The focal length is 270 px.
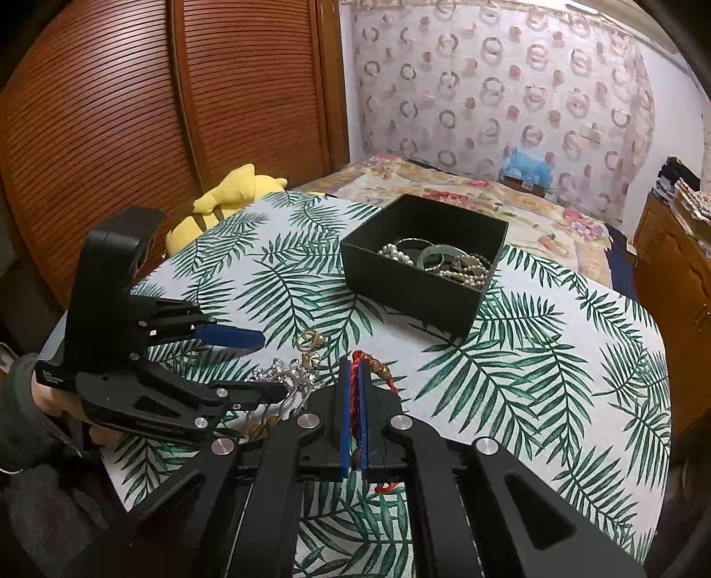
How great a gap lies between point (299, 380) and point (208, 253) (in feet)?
0.859

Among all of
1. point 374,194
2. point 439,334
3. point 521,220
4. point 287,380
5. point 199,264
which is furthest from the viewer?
point 374,194

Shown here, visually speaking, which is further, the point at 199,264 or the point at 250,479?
the point at 199,264

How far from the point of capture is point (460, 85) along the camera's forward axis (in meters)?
1.381

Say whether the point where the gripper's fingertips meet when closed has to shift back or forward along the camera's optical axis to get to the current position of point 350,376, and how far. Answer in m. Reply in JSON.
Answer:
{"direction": "back", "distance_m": 0.021}

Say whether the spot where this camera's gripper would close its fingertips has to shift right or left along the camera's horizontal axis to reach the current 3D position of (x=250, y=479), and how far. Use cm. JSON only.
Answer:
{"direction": "left", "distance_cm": 3.1}

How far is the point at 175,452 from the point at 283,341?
0.458 feet

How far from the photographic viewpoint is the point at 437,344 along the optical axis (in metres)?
0.220

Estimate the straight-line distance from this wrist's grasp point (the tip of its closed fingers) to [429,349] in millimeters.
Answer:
108

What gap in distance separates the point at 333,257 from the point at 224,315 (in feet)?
0.463

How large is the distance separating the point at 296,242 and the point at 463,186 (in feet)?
3.710

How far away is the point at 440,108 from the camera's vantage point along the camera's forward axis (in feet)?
5.196

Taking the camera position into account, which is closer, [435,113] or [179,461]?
[179,461]

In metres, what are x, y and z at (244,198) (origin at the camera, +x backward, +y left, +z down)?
(-0.675, 0.303, -0.280)

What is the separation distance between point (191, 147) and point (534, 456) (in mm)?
1122

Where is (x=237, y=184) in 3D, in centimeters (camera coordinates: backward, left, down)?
(-66.6, 32.5, -32.1)

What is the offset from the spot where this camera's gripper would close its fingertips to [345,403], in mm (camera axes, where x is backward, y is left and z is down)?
(39, 4, -1)

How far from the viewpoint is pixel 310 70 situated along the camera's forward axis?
0.955m

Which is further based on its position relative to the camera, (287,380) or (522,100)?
(522,100)

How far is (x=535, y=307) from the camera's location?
237 mm

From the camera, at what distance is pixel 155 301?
0.183m

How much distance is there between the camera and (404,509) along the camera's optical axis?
0.132 meters

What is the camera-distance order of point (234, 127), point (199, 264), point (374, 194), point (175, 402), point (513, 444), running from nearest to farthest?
1. point (175, 402)
2. point (513, 444)
3. point (199, 264)
4. point (234, 127)
5. point (374, 194)

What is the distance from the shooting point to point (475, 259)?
267 millimetres

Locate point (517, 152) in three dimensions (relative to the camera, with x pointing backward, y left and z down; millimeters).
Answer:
(-1485, -1162, -1053)

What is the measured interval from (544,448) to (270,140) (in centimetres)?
127.4

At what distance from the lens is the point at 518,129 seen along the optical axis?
1371mm
